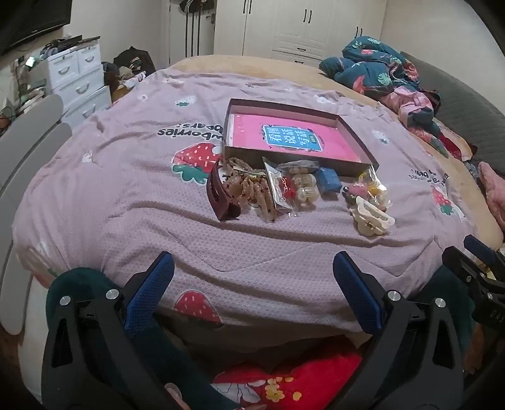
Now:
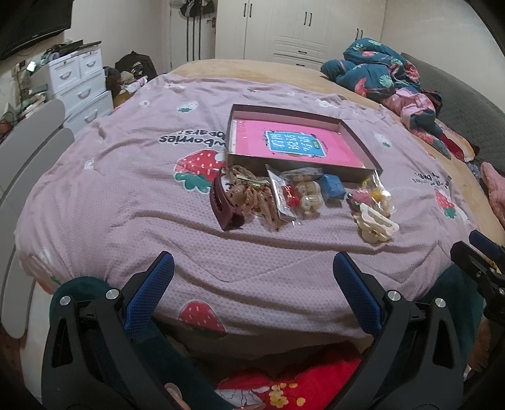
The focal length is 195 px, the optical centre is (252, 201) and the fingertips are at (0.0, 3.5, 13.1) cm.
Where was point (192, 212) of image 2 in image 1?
[189, 202]
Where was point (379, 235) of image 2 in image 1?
[375, 228]
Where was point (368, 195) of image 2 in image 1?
[364, 189]
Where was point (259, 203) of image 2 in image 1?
[256, 194]
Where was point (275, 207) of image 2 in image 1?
[271, 199]
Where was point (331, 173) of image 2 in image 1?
[327, 167]
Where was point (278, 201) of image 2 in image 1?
[275, 192]
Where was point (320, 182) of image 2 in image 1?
[316, 175]
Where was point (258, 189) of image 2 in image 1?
[254, 180]
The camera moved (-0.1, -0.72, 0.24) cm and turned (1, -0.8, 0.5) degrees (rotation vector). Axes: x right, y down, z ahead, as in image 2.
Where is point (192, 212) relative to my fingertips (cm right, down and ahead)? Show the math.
In image 1: (189, 202)
Lens distortion: small
Corrected for the turn = (189, 202) rotated by (-1, 0.8, -0.5) degrees = (192, 206)
Shift in y = 206 - 212 = -6 px, too small to triangulate
Depth ~ 24.8 cm
Right of the camera ~ -7.8 cm
Down from the camera ~ 1.5 cm
From the fingertips = (right, down, depth) - fingertips = (-7.8, 1.5, 24.8) - (0.0, 3.5, 13.1) = (-7.8, -2.0, 11.7) cm
Between the fingers? no
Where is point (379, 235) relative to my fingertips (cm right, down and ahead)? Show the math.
In image 1: (375, 228)
Lens distortion: too large to triangulate
Depth ~ 23.9 cm
Right of the camera ~ 18.7 cm
Down from the camera ~ 5.1 cm
From the fingertips = (right, down, depth) - fingertips = (18.7, 5.1, 23.9) - (0.0, 3.5, 13.1) = (18.7, 1.6, 10.8) cm
Between the fingers? no
